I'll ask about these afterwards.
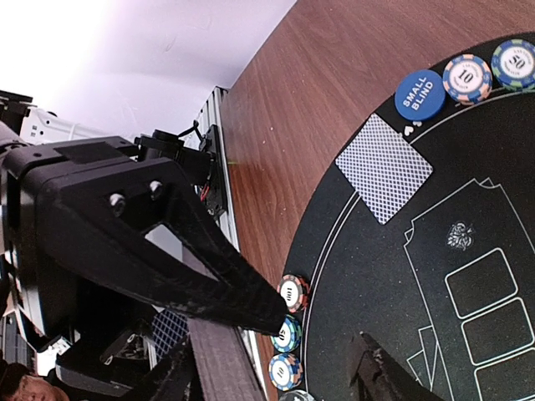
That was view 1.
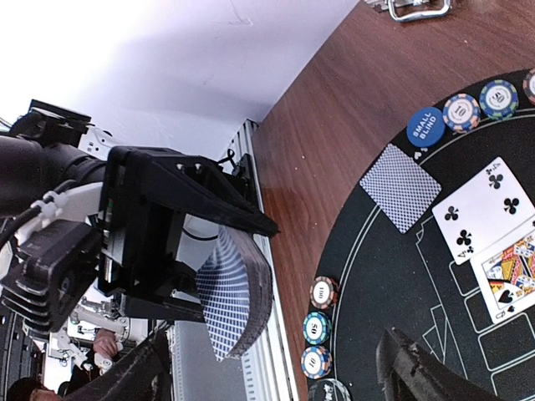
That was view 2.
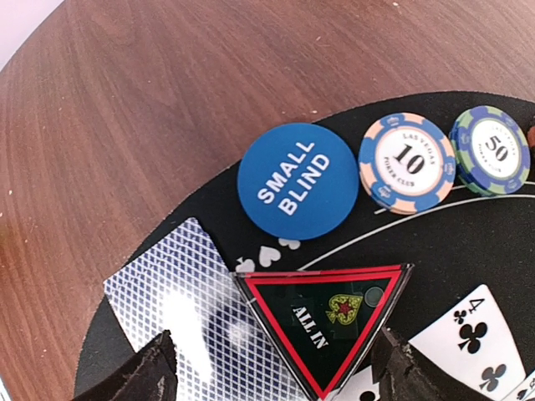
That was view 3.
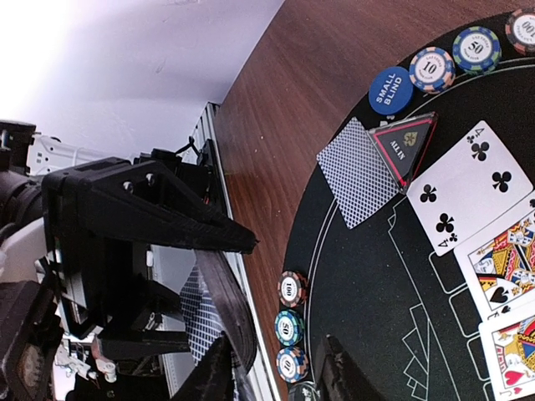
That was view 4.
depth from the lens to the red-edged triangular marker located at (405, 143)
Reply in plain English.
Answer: 8.2 inches or so.
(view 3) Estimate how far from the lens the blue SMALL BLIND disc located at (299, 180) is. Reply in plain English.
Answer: Its depth is about 4.4 inches.
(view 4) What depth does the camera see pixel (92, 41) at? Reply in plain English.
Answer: Looks like 16.8 inches.
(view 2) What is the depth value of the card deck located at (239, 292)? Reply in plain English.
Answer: The depth is 4.9 inches.
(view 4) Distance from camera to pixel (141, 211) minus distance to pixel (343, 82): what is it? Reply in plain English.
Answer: I'd say -7.0 inches.
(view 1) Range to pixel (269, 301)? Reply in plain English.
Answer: Roughly 3.4 inches.
